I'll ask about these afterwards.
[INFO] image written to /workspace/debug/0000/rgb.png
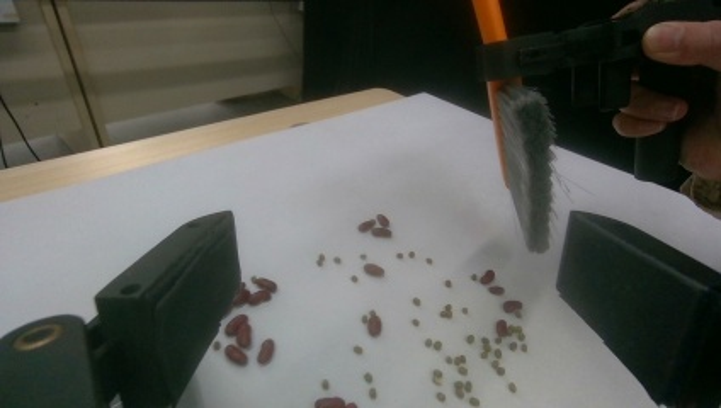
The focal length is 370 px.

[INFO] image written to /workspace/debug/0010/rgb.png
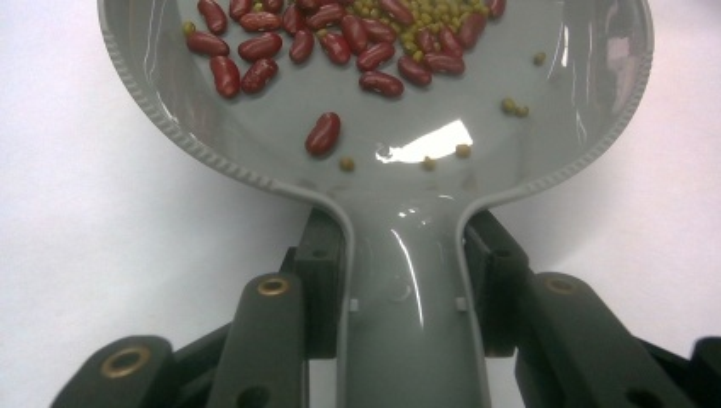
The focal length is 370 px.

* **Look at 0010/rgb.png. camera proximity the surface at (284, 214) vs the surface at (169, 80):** The surface at (169, 80)
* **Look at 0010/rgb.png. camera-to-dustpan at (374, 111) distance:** 5 inches
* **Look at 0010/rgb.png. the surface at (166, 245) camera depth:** 5 inches
